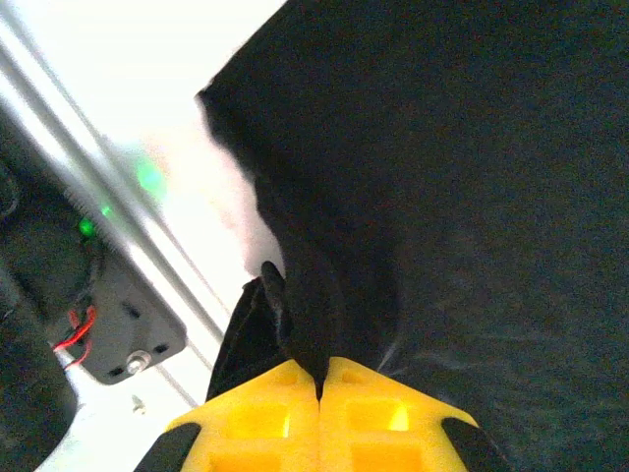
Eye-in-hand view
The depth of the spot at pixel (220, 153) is 22.0 cm.
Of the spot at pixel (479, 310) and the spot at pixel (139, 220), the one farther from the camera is the spot at pixel (479, 310).
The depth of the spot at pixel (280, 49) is 20.6 cm.
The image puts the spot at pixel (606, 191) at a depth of 25.5 cm.
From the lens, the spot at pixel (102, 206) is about 22.3 cm away.
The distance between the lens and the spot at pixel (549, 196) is 25.5 cm.
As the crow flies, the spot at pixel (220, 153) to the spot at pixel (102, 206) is 7.6 cm.
